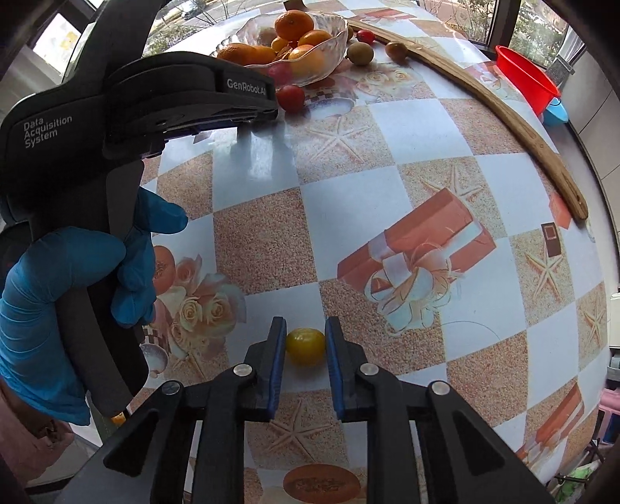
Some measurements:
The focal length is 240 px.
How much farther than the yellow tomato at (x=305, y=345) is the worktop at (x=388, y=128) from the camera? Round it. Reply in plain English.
By about 0.03 m.
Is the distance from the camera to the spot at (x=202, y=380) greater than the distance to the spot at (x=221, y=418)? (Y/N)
Y
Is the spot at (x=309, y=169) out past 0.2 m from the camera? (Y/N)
N
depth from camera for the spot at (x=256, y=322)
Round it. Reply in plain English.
About 0.14 m from the camera.
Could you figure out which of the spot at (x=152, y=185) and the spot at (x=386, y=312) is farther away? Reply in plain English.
The spot at (x=152, y=185) is further.
